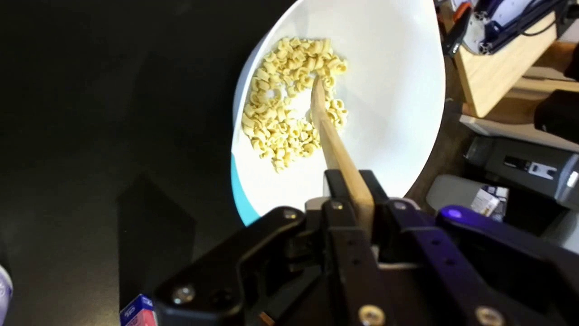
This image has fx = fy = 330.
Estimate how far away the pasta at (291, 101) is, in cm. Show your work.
Actual size ≈ 17.5 cm
Endpoints: (250, 142), (338, 56)
Size in the image = √((338 − 250)² + (142 − 56)²) = 123 px
Depth = focal length × actual size / size in the image = 330 × 17.5 / 123 = 47.0 cm
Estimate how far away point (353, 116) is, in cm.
51.3
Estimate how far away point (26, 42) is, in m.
0.332
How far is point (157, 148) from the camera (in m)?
0.427
